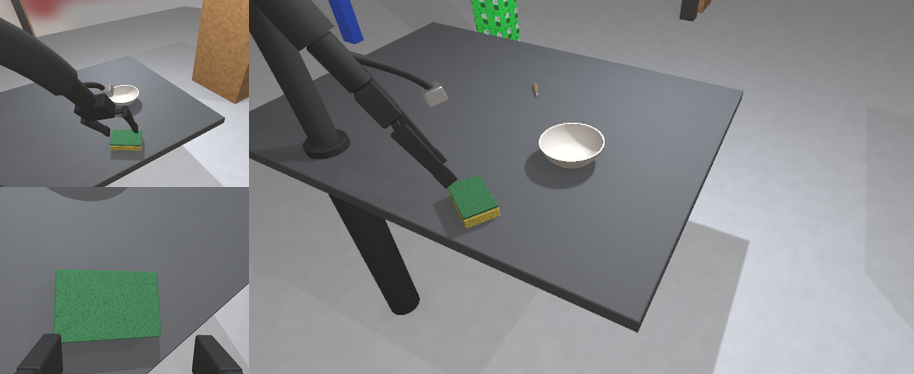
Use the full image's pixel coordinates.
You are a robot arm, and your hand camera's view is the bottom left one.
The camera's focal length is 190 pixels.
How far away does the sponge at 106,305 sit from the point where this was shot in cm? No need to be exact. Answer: 18
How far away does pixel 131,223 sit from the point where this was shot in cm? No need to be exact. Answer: 24
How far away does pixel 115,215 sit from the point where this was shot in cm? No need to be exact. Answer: 23
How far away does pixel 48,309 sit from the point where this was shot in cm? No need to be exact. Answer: 19
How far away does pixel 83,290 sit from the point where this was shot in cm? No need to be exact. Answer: 18
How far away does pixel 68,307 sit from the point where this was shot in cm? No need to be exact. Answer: 17
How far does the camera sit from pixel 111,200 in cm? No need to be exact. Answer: 23
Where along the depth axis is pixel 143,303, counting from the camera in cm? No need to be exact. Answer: 19
